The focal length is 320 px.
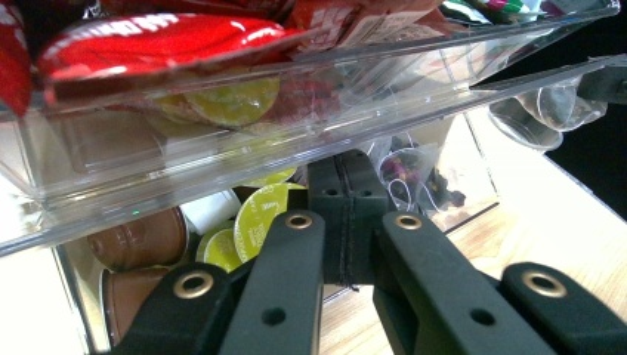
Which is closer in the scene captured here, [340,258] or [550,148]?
[340,258]

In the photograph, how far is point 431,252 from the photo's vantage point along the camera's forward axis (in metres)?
0.066

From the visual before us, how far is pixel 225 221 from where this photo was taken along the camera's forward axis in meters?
0.192

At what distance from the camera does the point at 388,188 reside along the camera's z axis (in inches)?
9.54

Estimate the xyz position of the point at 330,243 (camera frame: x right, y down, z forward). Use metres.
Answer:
(0.005, 0.018, 0.087)

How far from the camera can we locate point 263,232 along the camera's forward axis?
0.167m

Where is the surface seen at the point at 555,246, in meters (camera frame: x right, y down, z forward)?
(0.243, 0.069, 0.320)

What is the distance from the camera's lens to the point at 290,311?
0.051m

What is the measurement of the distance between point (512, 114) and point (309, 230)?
0.293 m

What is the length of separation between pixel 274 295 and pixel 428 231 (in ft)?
0.127

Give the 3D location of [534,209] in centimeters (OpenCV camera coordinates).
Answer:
(24.0, 3.4, 34.6)

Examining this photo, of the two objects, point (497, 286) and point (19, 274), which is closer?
point (497, 286)

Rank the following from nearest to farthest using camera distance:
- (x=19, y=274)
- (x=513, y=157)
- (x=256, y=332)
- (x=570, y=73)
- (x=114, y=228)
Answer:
(x=256, y=332), (x=114, y=228), (x=570, y=73), (x=19, y=274), (x=513, y=157)

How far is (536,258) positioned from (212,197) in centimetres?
30.6

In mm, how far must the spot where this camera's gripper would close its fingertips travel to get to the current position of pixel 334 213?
25

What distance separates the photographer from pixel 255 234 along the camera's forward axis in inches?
6.51

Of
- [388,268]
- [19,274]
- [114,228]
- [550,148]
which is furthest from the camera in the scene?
[550,148]

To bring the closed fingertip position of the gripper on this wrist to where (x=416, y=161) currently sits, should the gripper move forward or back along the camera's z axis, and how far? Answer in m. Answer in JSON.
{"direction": "forward", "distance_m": 0.142}

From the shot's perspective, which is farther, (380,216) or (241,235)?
(241,235)

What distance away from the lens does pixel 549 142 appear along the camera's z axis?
0.267 meters

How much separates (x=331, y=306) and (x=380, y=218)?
177 mm

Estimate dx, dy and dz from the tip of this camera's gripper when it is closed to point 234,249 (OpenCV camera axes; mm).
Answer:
(-48, 44, 68)

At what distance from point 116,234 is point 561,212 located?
1.373 ft

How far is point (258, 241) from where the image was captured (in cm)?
16.5

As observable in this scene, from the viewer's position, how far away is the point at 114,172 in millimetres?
131

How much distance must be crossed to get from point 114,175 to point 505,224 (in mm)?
342

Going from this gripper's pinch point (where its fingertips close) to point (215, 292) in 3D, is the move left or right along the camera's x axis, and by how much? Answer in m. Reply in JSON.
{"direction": "left", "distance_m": 0.022}
